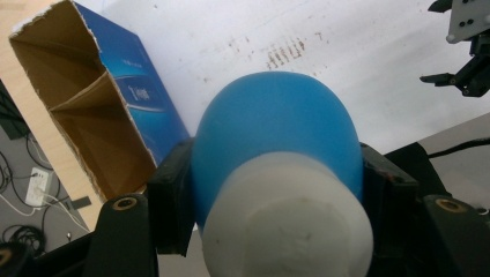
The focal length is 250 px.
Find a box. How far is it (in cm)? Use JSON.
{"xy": [83, 59], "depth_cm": 42.4}
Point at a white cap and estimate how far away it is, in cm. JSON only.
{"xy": [288, 227], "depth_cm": 5.2}
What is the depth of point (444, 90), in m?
0.436
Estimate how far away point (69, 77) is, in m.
0.373
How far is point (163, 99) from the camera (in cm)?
42.9
